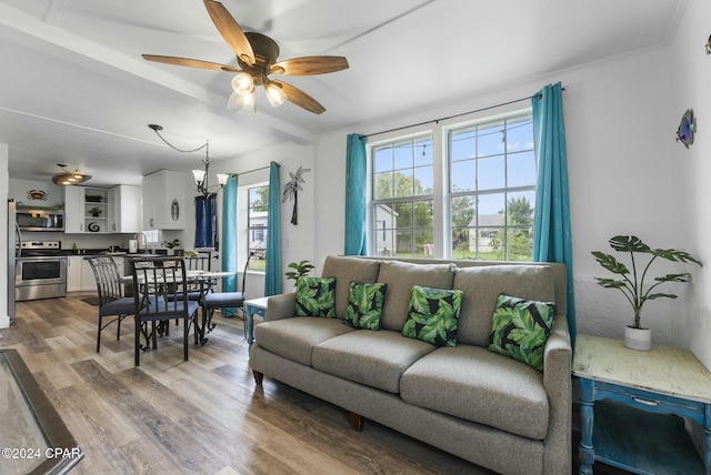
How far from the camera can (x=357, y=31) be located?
7.05 ft

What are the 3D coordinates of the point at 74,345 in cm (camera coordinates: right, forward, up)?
(-309, 360, -119)

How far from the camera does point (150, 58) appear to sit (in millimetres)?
1885

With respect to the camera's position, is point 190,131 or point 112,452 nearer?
point 112,452

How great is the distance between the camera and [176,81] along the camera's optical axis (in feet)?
8.96

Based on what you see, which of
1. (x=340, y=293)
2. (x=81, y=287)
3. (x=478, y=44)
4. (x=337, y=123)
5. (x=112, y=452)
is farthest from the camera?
(x=81, y=287)

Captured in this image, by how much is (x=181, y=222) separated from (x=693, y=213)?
22.4 feet

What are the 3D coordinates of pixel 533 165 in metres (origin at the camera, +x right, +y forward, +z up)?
(1.58, 2.89, 0.64)

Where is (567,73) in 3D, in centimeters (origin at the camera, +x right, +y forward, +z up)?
(170, 263, 132)

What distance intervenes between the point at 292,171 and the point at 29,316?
4.66 meters

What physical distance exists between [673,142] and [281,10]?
2715 mm

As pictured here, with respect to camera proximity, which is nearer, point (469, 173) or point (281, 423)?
point (281, 423)

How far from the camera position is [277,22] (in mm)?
2035

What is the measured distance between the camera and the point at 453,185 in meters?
3.33

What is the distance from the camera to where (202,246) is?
571 cm

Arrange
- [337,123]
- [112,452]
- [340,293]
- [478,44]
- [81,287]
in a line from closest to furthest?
[112,452] < [478,44] < [340,293] < [337,123] < [81,287]

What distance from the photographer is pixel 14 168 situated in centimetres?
584

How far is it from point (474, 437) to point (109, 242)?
936 centimetres

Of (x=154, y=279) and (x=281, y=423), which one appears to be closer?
(x=281, y=423)

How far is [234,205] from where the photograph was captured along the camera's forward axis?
5.22m

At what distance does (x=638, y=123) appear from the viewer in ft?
7.75

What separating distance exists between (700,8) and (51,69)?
14.0ft

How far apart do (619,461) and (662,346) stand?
855mm
